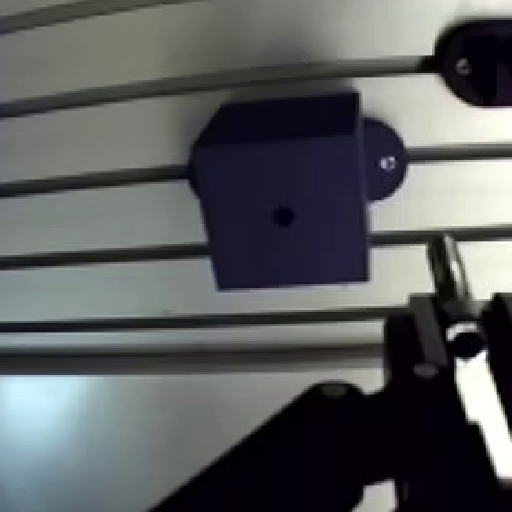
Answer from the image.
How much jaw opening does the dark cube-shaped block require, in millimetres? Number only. 74
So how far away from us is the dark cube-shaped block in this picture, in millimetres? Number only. 309
